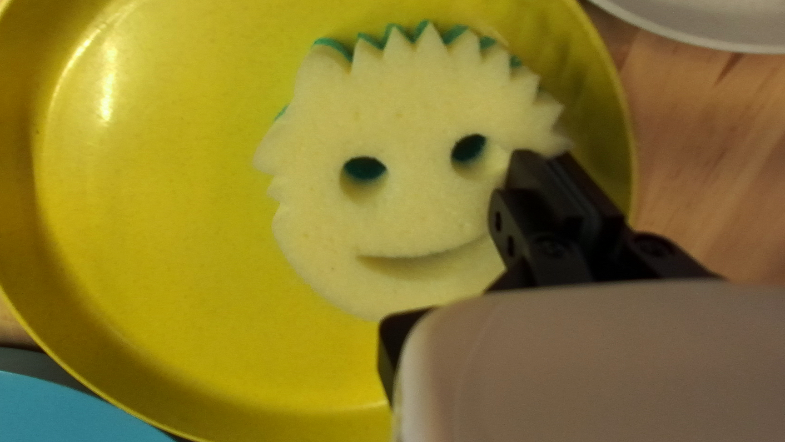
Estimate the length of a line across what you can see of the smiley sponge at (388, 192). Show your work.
True size ≈ 9.9 cm
Edges: (331, 303), (473, 31)
Size in the image = √((473 − 331)² + (303 − 31)²) = 307 px
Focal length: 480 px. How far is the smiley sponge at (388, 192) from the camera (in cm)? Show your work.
Distance = focal length × true size / size in the image = 480 × 9.9 / 307 = 15.5 cm
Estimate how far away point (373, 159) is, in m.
0.167
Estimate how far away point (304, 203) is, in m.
0.156
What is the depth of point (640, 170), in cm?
19.3
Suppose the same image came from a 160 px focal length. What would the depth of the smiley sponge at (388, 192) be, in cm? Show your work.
Distance = focal length × true size / size in the image = 160 × 9.9 / 307 = 5.2 cm
